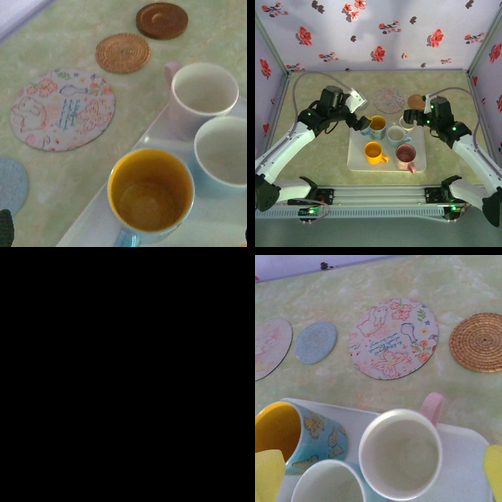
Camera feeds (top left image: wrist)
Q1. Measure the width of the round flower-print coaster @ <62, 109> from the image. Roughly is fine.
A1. The round flower-print coaster @ <62, 109> measures 18 centimetres across.

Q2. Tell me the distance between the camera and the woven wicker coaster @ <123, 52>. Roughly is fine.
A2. The depth of the woven wicker coaster @ <123, 52> is 48 centimetres.

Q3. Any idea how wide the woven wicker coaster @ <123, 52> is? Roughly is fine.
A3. The width across the woven wicker coaster @ <123, 52> works out to 11 centimetres.

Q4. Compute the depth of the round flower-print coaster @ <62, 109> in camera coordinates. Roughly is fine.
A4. The distance from the camera to the round flower-print coaster @ <62, 109> is 42 centimetres.

